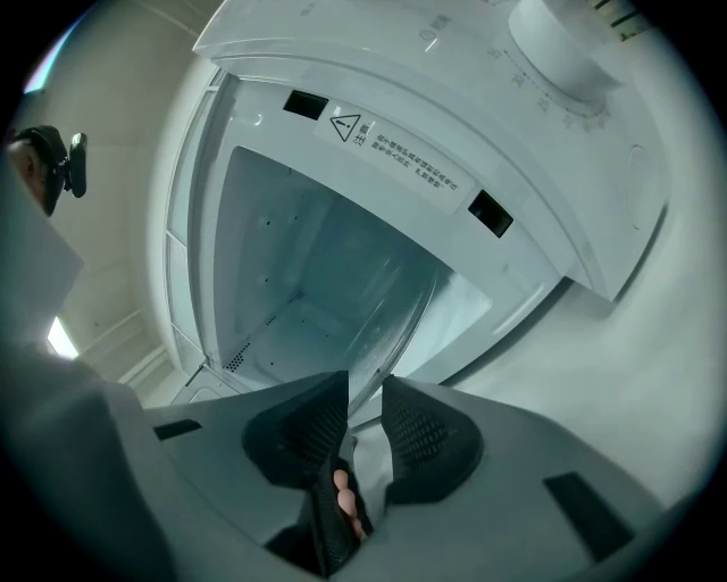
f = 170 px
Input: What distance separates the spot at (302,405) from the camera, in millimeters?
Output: 60
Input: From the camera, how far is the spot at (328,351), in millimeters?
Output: 342
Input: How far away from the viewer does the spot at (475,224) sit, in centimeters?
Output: 6.7
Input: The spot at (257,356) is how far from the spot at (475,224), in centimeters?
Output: 32.1
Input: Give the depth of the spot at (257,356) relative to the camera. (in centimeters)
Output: 24.6
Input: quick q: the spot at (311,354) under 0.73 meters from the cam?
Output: Yes.
